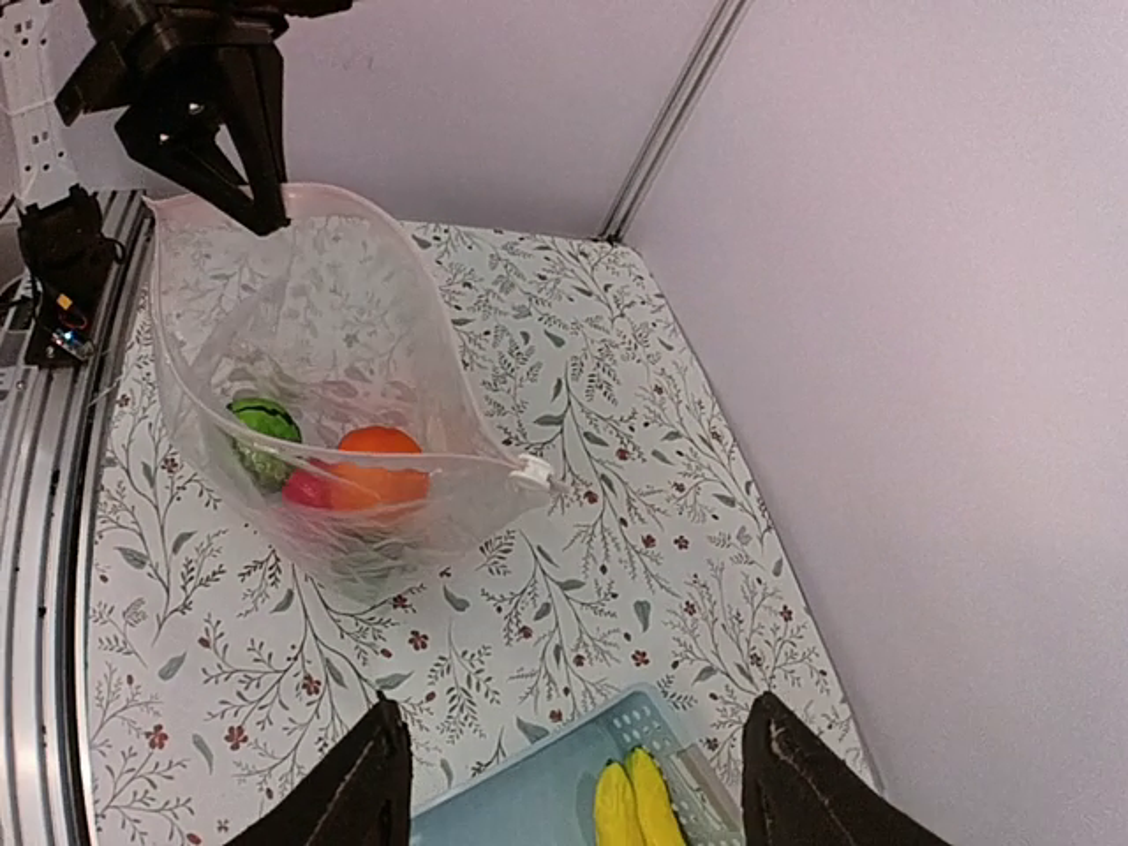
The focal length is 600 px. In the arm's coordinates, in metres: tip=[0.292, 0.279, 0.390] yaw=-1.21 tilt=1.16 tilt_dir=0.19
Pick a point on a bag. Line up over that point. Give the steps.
Bag: pixel (244, 304)
Spot straight below the gripper: (382, 799)
Offset right in the image ~ -0.123 m
Offset up in the image ~ 0.187 m
Image right, in the arm's axes = (cos(yaw), sin(yaw)) = (cos(-1.21), sin(-1.21)) = (0.353, -0.936)
Image up, in the arm's axes = (-sin(yaw), cos(yaw)) = (0.936, 0.353)
Move = offset right * image right + offset up * image up = -0.123 * (0.353, -0.936) + 0.187 * (0.936, 0.353) = (0.132, 0.181) m
Target = tip + move = (0.292, 0.279) + (0.132, 0.181) = (0.424, 0.460) m
Length of the move = sqrt(0.132**2 + 0.181**2) = 0.224 m
Lined up to begin with (within 0.02 m)? 0.224 >= 0.02, so no
